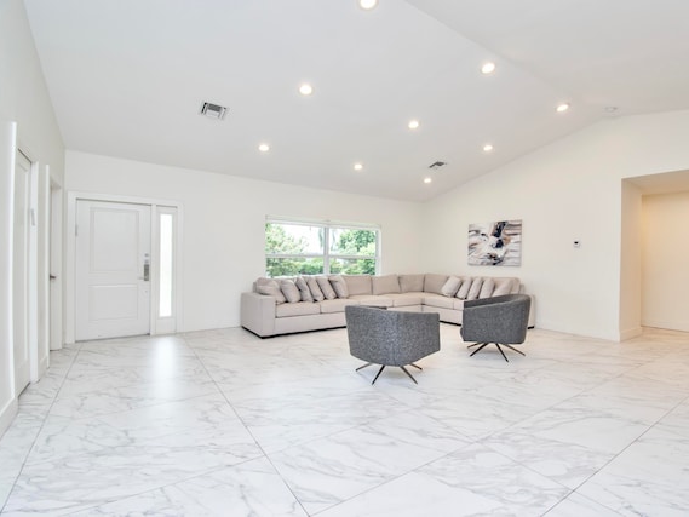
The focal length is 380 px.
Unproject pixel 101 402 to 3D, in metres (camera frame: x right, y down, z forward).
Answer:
(-1.89, 1.12, 3.03)

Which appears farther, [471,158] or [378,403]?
[471,158]

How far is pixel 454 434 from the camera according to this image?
8.04ft

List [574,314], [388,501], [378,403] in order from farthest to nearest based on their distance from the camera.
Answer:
[574,314] → [378,403] → [388,501]

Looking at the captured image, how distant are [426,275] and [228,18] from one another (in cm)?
584

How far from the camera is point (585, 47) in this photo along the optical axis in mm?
3342

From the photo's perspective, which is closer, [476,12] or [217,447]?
[217,447]

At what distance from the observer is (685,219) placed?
5935mm

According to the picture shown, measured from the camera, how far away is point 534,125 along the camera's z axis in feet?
17.5

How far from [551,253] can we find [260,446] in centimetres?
546

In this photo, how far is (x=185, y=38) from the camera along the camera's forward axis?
3.25 meters

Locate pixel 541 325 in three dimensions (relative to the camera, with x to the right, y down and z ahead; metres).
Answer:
(3.25, 1.10, 6.10)

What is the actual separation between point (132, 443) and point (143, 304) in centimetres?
343

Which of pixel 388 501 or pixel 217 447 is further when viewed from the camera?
pixel 217 447

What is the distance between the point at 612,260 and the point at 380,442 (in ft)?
15.6

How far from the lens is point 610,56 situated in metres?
3.43

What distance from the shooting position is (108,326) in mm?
5177

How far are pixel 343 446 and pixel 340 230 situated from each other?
206 inches

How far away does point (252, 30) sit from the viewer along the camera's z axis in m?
3.22

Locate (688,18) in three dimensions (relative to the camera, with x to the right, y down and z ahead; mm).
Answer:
(2571, -1791, 2726)

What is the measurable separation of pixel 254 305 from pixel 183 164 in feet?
7.39

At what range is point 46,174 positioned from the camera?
147 inches

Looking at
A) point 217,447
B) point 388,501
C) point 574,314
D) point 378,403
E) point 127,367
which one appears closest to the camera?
point 388,501
